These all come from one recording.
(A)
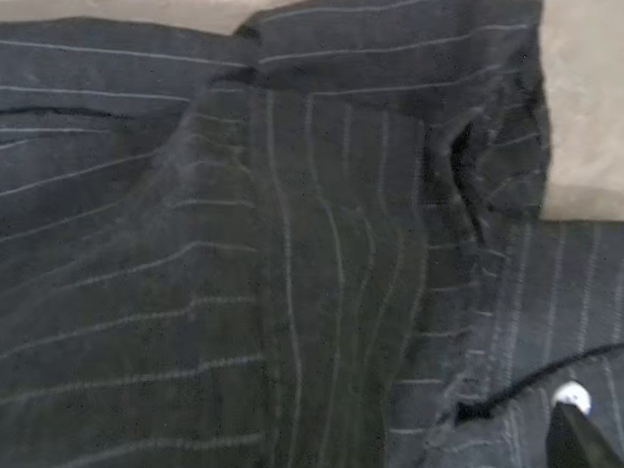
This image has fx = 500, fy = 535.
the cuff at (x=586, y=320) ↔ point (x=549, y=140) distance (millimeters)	55
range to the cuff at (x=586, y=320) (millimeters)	149
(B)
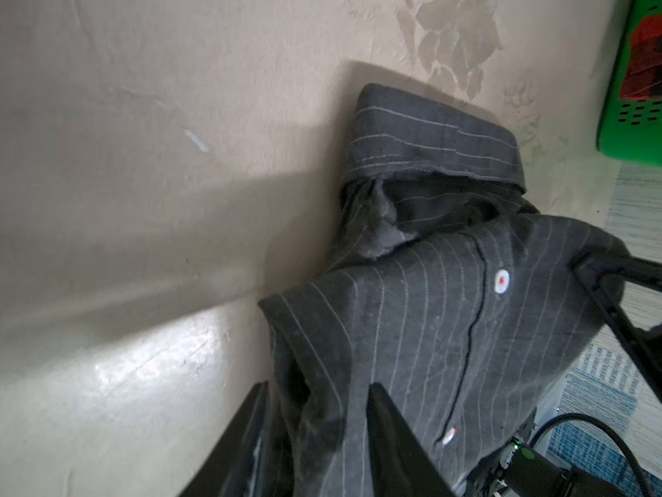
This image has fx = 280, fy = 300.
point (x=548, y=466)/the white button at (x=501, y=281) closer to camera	white button at (x=501, y=281)
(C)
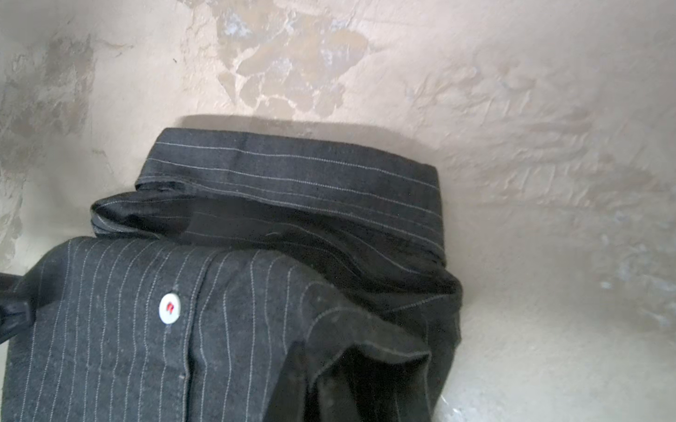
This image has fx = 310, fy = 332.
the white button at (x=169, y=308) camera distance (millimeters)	138
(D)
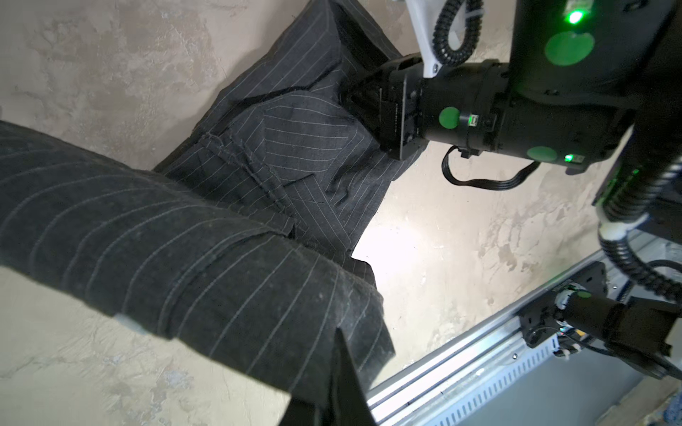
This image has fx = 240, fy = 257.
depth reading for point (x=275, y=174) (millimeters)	255
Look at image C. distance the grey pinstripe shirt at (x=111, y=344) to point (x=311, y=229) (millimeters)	110
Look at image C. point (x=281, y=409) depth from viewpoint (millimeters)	70
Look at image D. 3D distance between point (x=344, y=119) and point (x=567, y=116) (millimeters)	184
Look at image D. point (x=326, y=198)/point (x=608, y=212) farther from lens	point (x=326, y=198)
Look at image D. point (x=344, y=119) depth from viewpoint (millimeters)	268
